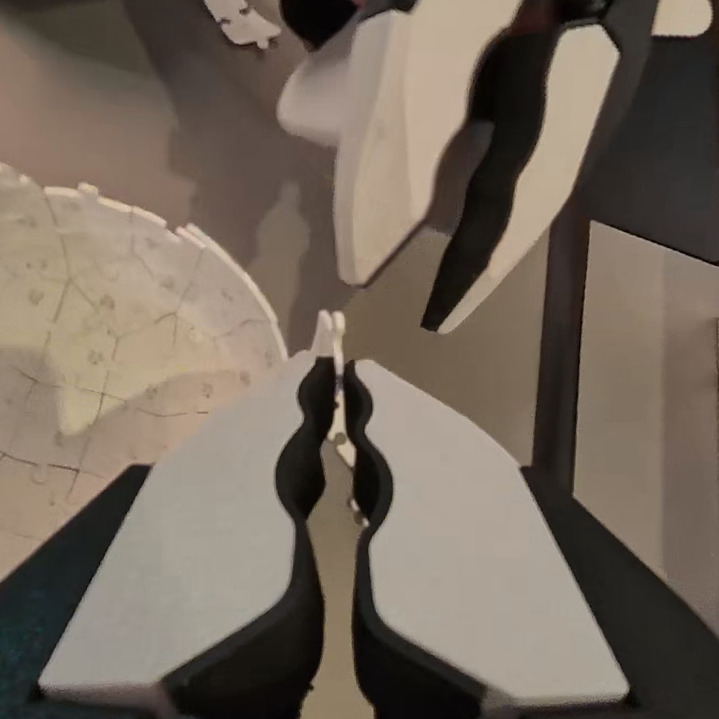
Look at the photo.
<question>Estimate the distance from the camera to pixel column 447, row 197. Reply in plain English.</question>
<answer>The distance from the camera to pixel column 447, row 197 is 21.8 cm.</answer>
<question>Estimate the distance from the camera to pixel column 560, row 102. Reply in plain English.</question>
<answer>The distance from the camera to pixel column 560, row 102 is 16.7 cm.</answer>
<question>Estimate the distance from the camera to pixel column 84, row 356. Reply in plain English.</question>
<answer>The distance from the camera to pixel column 84, row 356 is 17.5 cm.</answer>
<question>Estimate the distance from the camera to pixel column 526, row 490. Reply in plain English.</question>
<answer>The distance from the camera to pixel column 526, row 490 is 8.9 cm.</answer>
<question>Estimate the distance from the camera to pixel column 458, row 179. Reply in plain English.</question>
<answer>The distance from the camera to pixel column 458, row 179 is 20.8 cm.</answer>
<question>Estimate the distance from the camera to pixel column 269, row 487. Reply in plain English.</question>
<answer>The distance from the camera to pixel column 269, row 487 is 8.8 cm.</answer>
<question>Checking: how far is pixel column 520, row 717 from my camera right now? Reply in plain English.</question>
<answer>From the lens, pixel column 520, row 717 is about 5.9 cm away.</answer>
